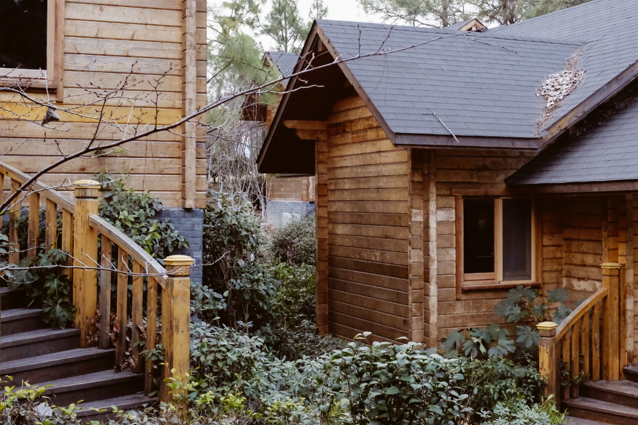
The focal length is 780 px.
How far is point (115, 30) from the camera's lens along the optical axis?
9.09 metres

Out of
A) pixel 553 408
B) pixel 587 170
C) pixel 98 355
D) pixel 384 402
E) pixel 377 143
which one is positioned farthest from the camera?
pixel 377 143

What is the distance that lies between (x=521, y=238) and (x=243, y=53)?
489 inches

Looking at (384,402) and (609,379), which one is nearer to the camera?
(384,402)

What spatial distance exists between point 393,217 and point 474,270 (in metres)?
1.35

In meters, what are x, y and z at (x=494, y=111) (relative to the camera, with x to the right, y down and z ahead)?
(2.40, -1.37, 10.49)

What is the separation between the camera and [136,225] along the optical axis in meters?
8.40

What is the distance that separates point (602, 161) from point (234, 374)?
5518 mm

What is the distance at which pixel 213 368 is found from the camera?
6.78 m

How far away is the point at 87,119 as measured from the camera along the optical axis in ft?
29.5

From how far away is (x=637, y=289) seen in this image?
10.3 metres

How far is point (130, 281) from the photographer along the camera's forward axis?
25.1 feet

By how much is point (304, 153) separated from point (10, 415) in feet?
35.9

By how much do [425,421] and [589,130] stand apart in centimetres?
766

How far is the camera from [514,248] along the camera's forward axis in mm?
10942

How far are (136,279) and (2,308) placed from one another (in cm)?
173

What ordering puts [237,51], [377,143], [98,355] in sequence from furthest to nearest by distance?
[237,51] > [377,143] > [98,355]

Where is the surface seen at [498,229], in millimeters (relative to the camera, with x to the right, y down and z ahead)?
(2507, 239, 10798)

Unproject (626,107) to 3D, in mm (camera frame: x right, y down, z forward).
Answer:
(4434, -1516, 10949)

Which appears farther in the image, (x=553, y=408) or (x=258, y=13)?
(x=258, y=13)

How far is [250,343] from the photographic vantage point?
24.4ft

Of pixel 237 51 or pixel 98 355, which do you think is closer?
pixel 98 355

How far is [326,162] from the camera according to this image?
13494mm
